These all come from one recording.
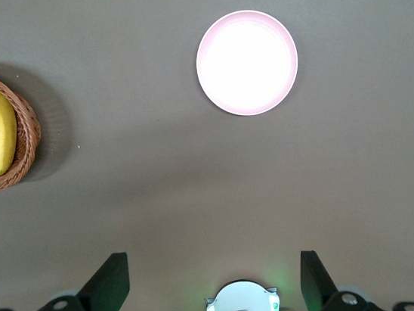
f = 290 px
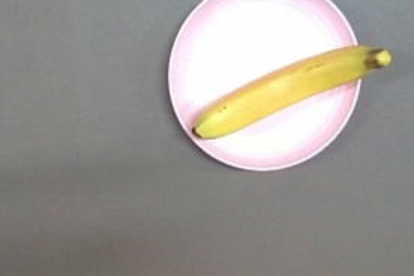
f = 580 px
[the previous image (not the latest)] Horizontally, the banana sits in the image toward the left.
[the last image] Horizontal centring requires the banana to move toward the left.
